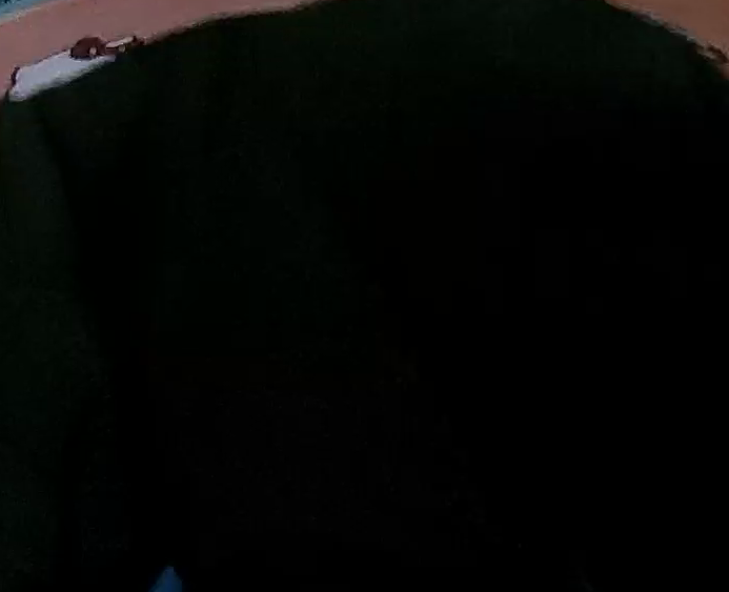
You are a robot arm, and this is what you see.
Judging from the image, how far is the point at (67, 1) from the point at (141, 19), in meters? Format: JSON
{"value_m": 0.180}
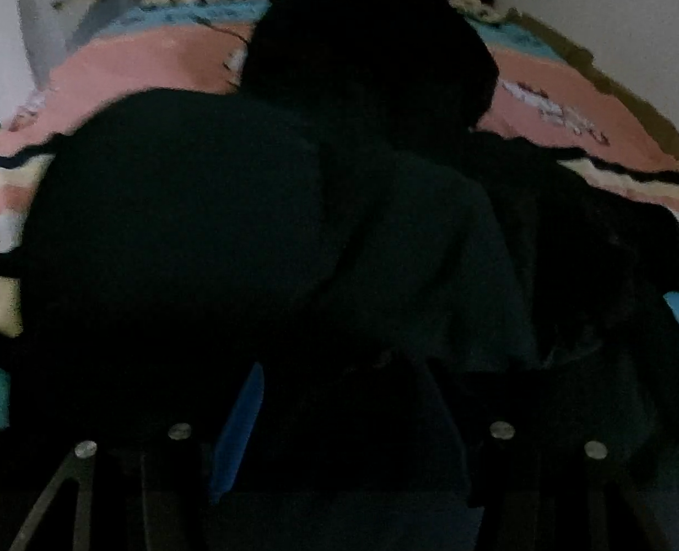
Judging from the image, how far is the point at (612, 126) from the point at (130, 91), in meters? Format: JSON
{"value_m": 0.998}
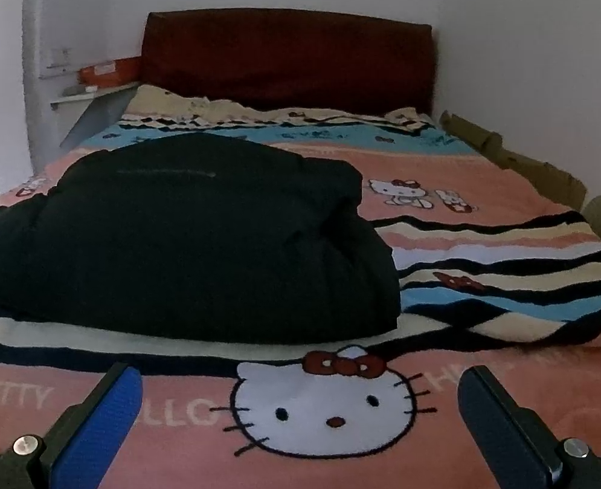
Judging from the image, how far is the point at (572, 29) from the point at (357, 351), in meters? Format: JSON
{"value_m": 1.056}
